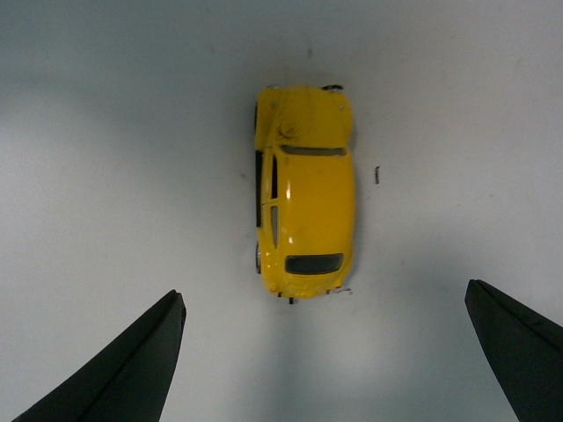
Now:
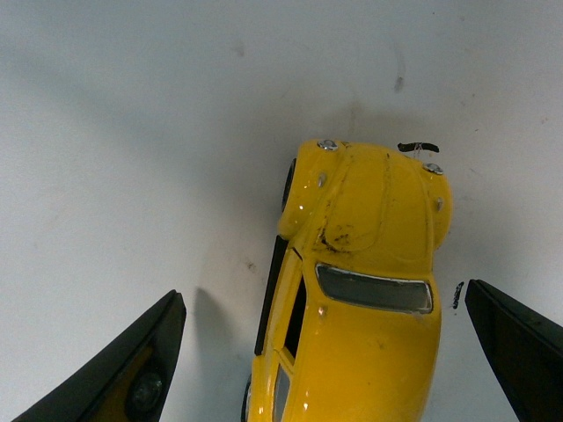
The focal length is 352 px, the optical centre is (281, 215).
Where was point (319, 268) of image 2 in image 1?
[282, 146]
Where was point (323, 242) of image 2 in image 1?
[280, 134]
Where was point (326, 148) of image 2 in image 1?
[273, 88]
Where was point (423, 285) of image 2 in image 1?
[341, 148]
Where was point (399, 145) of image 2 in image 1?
[317, 88]
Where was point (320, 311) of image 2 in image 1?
[285, 161]
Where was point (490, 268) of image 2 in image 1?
[392, 154]
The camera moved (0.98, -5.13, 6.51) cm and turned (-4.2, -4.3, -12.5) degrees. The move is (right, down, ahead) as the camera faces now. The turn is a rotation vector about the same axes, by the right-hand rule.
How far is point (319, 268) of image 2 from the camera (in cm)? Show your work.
In image 1: (282, 146)
Lens distortion: small
Corrected for the turn = (282, 146) rotated by (4.2, 4.3, 12.5) degrees = (327, 123)
Shift in y = 123 - 268 = -145 px
Pixels from centre = 123 - 215 = -92 px
Depth = (focal length × move down - pixels from centre × move ahead) / shift = (352 × (-5.13) - (-92) × 6.51) / (-145) = (-1805.76 - (-598.92)) / (-145) = -1206.84 / (-145) = 8.3 cm
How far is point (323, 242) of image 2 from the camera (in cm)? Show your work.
In image 1: (280, 134)
Lens distortion: small
Corrected for the turn = (280, 134) rotated by (4.2, 4.3, 12.5) degrees = (327, 111)
Shift in y = 111 - 242 = -131 px
Pixels from centre = 111 - 215 = -104 px
Depth = (focal length × move down - pixels from centre × move ahead) / shift = (352 × (-5.13) - (-104) × 6.51) / (-131) = (-1805.76 - (-677.04)) / (-131) = -1128.72 / (-131) = 8.6 cm
